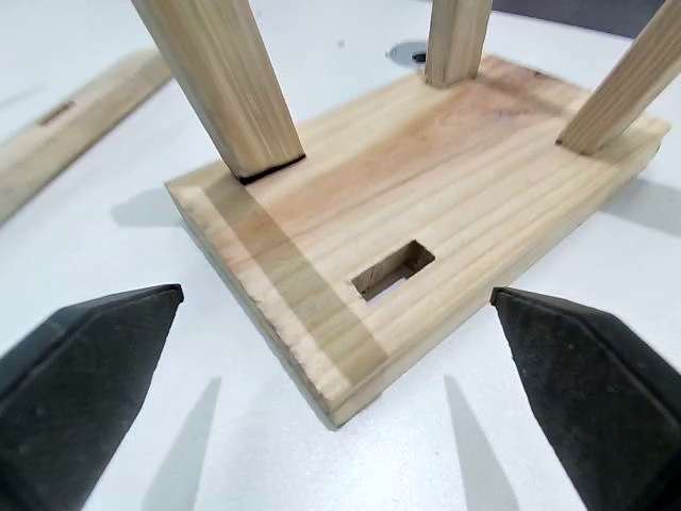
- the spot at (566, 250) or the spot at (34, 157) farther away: The spot at (34, 157).
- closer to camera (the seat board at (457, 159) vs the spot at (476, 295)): The spot at (476, 295).
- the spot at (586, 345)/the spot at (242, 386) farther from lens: The spot at (242, 386).
